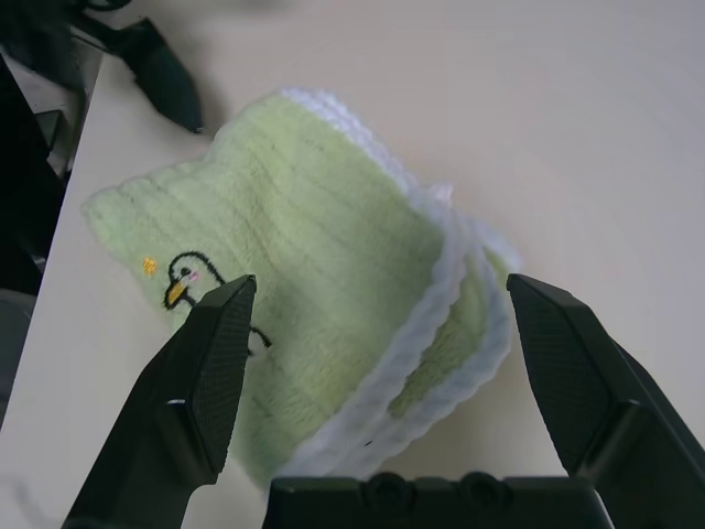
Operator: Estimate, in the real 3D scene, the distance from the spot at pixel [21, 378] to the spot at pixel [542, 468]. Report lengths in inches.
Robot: Looks like 8.7 inches.
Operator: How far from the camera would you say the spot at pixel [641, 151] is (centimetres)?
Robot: It's 22.4 centimetres away.
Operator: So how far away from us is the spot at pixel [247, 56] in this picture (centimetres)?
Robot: I'd say 29.9 centimetres.
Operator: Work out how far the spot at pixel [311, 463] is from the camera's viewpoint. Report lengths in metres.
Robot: Roughly 0.150 metres from the viewpoint.
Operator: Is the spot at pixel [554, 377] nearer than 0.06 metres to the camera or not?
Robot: nope
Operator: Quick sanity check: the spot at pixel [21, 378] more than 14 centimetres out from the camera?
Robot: yep
